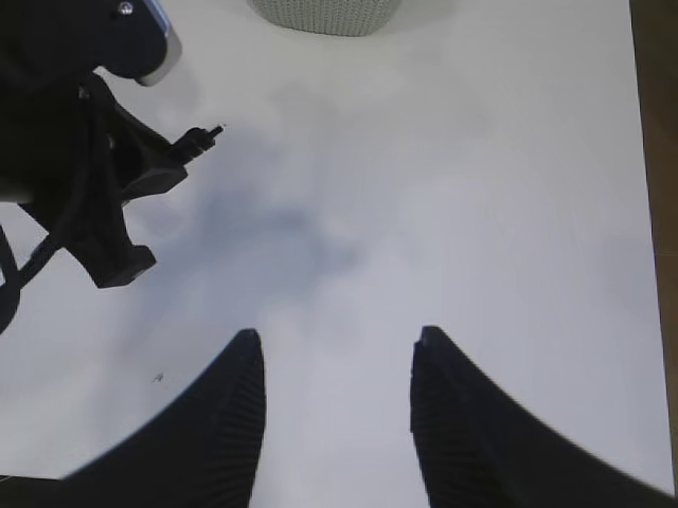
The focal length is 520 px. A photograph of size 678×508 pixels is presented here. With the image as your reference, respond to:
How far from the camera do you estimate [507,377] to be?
1.324 feet

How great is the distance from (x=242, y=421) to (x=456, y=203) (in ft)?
1.207

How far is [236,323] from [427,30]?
12.26 inches

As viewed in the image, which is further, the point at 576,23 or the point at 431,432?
the point at 576,23

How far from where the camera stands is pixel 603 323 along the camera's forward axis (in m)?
0.420

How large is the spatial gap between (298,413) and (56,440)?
0.170m

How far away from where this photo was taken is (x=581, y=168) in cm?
45.4

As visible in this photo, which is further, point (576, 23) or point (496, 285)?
point (576, 23)

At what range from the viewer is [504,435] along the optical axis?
0.076m

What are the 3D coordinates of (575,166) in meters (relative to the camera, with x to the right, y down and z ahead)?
(0.203, -0.059, 0.454)

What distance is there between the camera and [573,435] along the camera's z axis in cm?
39.6

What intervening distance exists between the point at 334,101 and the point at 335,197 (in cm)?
8.9

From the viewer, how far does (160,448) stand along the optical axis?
0.236ft

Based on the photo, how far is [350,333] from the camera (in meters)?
0.403

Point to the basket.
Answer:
(323,12)

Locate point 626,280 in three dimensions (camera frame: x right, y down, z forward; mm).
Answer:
(234, 38, 430)

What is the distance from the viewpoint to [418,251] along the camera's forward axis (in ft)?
1.392

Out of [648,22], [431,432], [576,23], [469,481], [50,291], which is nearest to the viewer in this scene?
[469,481]

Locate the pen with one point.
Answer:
(202, 134)
